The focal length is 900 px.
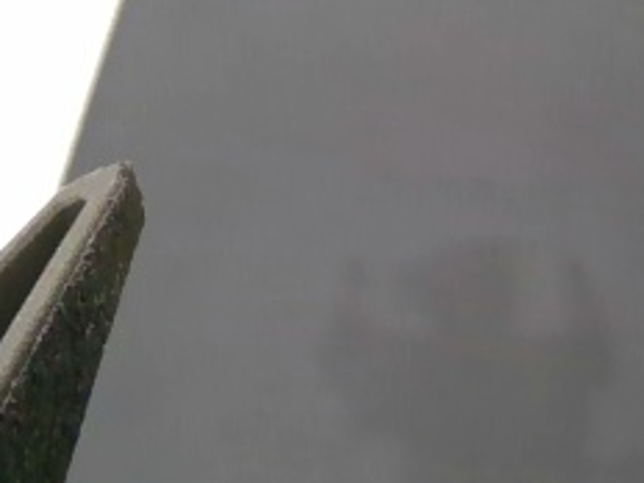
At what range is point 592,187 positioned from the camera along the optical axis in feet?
1.510

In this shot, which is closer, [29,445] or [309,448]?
[29,445]

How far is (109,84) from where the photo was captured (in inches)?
20.91

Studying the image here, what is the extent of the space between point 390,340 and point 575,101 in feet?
0.562

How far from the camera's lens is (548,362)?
42.2 cm

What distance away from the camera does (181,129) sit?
511 mm

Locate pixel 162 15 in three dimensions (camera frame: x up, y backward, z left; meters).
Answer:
(0.136, -0.550, 0.094)

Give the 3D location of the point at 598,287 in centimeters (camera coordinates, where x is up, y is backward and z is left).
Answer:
(-2.3, -43.5, -13.7)

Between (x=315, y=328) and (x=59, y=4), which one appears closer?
(x=315, y=328)

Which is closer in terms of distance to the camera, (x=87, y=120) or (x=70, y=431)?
(x=70, y=431)

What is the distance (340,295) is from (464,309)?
2.47 inches

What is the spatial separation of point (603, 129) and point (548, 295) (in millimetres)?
104

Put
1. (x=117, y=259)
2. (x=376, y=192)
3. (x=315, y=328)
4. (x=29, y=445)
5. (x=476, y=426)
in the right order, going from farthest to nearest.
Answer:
(x=376, y=192)
(x=315, y=328)
(x=476, y=426)
(x=117, y=259)
(x=29, y=445)

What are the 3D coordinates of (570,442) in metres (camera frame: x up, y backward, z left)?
(-0.092, -0.404, -0.114)

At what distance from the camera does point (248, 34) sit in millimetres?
536

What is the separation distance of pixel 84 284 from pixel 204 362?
346 millimetres

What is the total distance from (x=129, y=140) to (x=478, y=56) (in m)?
0.202

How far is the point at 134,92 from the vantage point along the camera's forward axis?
526mm

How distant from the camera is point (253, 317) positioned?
0.454 metres

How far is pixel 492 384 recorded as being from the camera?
421 mm

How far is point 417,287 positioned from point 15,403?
1.213ft

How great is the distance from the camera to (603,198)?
45.6cm

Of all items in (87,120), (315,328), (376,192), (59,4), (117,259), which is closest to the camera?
(117,259)
